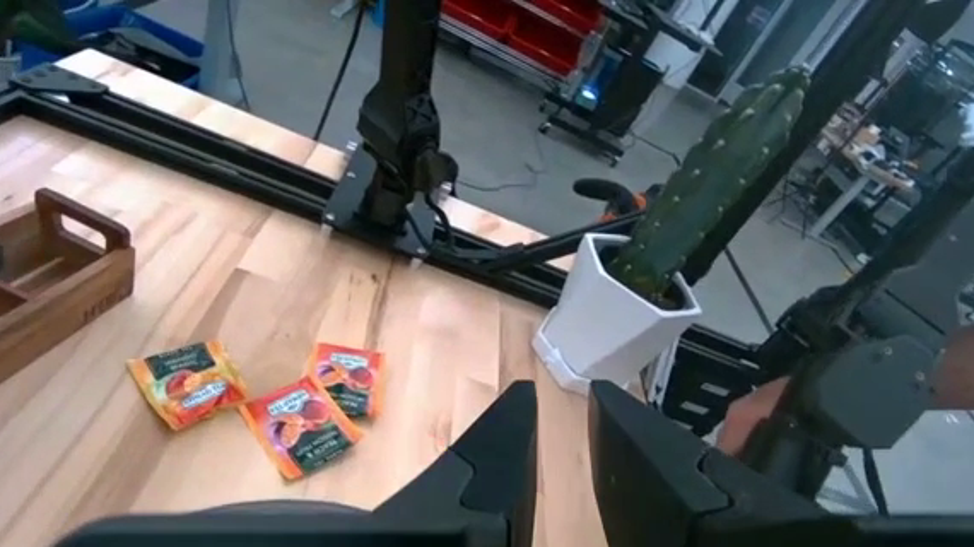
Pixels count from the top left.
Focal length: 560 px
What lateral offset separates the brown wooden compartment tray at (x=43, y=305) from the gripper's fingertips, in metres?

0.323 metres left.

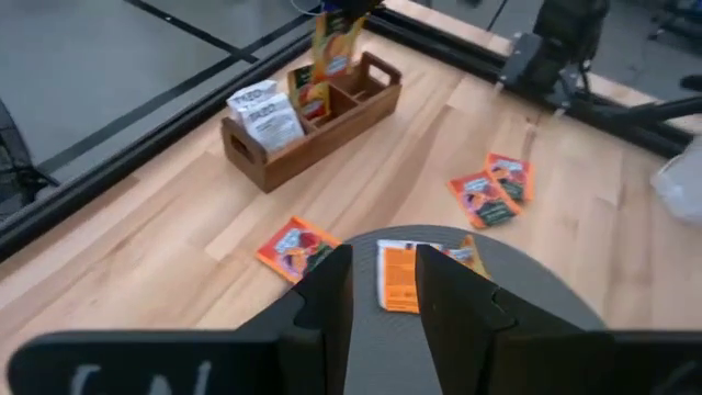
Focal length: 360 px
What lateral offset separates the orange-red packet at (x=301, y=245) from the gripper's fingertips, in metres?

0.066 metres left.

